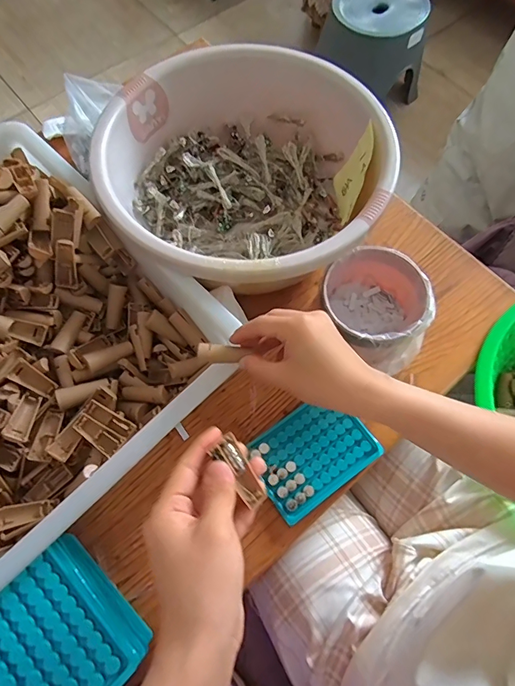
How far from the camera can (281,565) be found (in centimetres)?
45.4

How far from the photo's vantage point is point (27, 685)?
0.314m

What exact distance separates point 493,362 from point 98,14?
1.720 meters

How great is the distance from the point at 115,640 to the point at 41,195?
39.7cm

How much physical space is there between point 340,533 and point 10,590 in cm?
32.1

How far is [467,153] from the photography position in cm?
93.0

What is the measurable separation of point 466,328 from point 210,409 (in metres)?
0.328

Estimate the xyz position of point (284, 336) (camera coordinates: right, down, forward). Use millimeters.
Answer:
(21, -5, 331)

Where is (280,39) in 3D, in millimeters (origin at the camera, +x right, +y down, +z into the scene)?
(84, -1098, 1515)

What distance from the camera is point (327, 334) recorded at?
333mm

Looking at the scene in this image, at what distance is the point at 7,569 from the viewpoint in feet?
1.113

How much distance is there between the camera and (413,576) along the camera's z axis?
0.428 metres

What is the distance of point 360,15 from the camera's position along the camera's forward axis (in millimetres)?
1136

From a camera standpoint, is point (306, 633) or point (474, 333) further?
point (474, 333)

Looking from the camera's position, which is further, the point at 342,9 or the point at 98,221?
the point at 342,9

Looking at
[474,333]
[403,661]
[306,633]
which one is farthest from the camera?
[474,333]

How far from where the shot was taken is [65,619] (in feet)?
1.097

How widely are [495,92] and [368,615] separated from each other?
0.920 meters

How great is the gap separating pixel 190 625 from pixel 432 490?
34.5 centimetres

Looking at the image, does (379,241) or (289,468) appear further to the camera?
(379,241)

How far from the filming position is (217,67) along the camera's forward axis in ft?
1.814

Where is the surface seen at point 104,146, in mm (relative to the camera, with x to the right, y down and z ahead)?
(-167, -214, 458)

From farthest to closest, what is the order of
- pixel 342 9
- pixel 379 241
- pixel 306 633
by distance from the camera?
pixel 342 9
pixel 379 241
pixel 306 633
